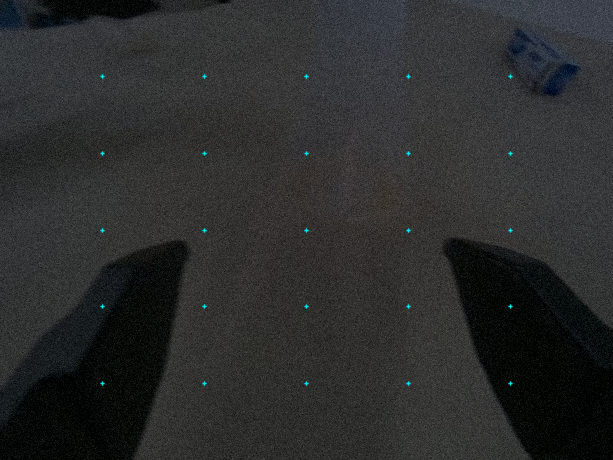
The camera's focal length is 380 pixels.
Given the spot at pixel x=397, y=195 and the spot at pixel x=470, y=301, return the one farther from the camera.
The spot at pixel x=397, y=195 is deeper.
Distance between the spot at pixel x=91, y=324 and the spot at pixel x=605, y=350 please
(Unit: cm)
Just about 8.0 centimetres.
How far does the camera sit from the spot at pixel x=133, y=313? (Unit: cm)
6.8 centimetres from the camera.
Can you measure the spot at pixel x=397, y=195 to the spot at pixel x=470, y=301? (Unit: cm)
Approximately 19.4 centimetres.
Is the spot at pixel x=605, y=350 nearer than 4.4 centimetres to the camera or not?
No.
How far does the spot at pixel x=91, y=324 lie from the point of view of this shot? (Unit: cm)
6.0 centimetres.
